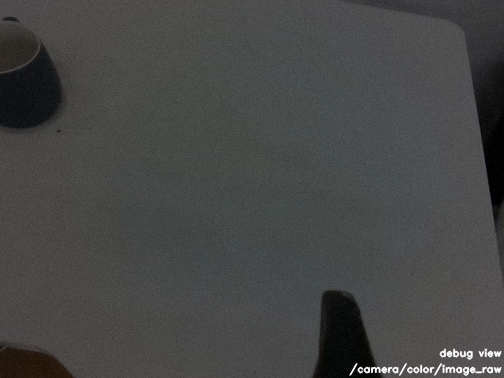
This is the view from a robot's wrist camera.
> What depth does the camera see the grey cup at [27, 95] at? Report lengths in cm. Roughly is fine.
50 centimeters from the camera.
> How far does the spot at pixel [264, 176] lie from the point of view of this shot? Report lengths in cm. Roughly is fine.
55 centimeters.
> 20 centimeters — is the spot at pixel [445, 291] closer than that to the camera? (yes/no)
No
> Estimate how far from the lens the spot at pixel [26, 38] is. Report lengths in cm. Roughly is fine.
The camera is 51 centimeters from the spot at pixel [26, 38].
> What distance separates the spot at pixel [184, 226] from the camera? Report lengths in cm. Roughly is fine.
51 centimeters, roughly.
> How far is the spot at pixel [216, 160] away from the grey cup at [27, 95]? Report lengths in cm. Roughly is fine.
Close to 21 centimeters.
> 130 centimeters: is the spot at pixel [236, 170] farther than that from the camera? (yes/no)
No
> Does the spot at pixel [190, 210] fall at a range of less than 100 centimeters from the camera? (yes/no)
Yes
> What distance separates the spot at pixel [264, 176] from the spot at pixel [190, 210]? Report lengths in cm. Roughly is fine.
Best guess: 9 centimeters.
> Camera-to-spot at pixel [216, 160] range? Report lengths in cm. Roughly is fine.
That's 55 centimeters.
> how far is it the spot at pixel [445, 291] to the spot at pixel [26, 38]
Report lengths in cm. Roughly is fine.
I'd say 51 centimeters.
